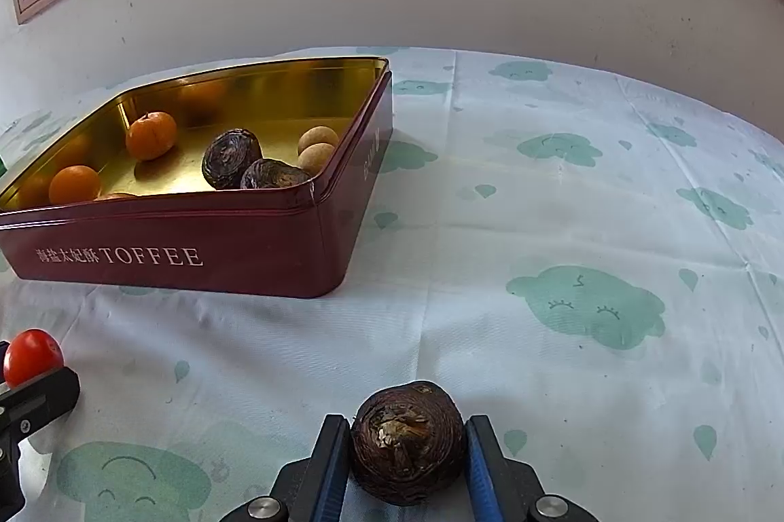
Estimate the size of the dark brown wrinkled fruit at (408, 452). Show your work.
Real span ≈ 3.3 cm
Edge pixels: (393, 387), (420, 501)
Span in the image = √((420 − 393)² + (501 − 387)²) = 117 px
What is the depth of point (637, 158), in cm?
25.4
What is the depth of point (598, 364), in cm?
14.5
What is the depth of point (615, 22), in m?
0.412
